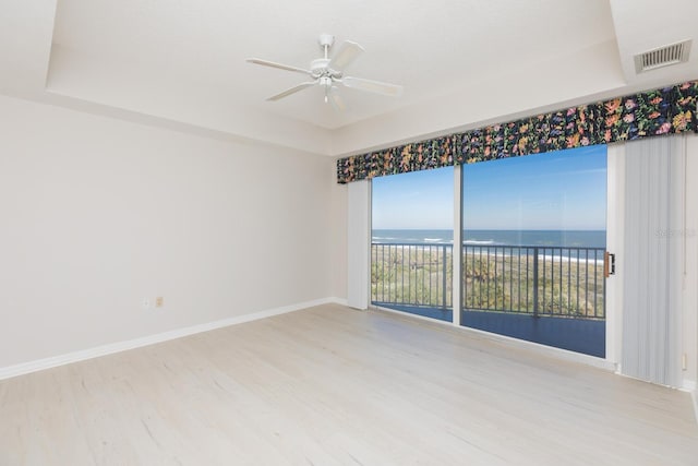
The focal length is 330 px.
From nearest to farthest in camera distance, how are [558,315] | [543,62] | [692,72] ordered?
1. [692,72]
2. [543,62]
3. [558,315]

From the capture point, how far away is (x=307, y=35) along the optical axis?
7.98ft

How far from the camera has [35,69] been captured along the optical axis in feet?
7.50

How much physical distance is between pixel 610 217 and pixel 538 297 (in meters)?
1.21

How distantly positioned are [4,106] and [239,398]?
3.03 m

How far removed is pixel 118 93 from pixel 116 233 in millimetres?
1308

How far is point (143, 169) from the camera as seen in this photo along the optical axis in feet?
11.1

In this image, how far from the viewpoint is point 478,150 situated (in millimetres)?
3488

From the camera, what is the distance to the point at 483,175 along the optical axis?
3.71 metres

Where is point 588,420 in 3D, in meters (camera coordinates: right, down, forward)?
(1.52, 1.19, 2.07)

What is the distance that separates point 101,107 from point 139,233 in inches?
47.7

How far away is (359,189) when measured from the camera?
485 cm

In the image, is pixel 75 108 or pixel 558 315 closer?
pixel 75 108

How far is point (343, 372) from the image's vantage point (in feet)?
9.04

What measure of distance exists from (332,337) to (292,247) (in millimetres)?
1621

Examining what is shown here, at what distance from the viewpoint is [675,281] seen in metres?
2.48

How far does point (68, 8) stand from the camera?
215cm

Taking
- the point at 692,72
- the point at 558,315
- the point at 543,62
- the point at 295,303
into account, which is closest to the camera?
the point at 692,72

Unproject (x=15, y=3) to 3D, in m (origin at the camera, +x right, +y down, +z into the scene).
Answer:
(-1.69, -1.17, 1.66)

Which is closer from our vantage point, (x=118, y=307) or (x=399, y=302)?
(x=118, y=307)

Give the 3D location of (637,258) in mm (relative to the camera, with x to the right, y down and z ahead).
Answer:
(2328, 202, 2629)

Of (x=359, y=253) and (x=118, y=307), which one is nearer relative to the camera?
(x=118, y=307)

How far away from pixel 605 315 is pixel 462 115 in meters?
2.27
